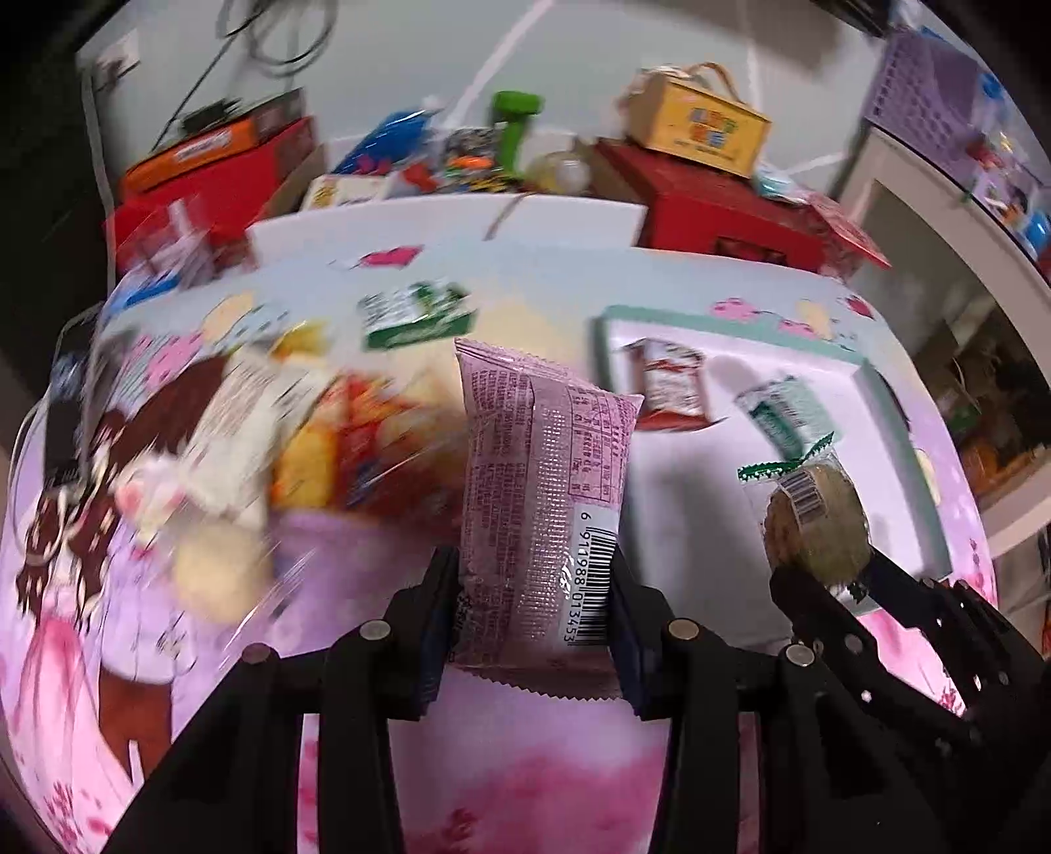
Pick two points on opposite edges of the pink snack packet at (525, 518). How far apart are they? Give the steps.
Physical size ≈ 4.1 cm
Edges: (462, 514), (618, 526)
Size in the image = √((618 − 462)² + (526 − 514)²) = 156 px
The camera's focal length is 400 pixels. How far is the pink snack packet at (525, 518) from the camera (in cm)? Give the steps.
Distance from the camera = focal length × physical size / size in the image = 400 × 4.1 / 156 = 10.5 cm
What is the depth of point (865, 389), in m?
0.295
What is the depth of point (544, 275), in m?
0.327
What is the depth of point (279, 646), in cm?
15.8
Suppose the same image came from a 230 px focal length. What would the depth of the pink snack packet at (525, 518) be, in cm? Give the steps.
Distance from the camera = focal length × physical size / size in the image = 230 × 4.1 / 156 = 6.0 cm
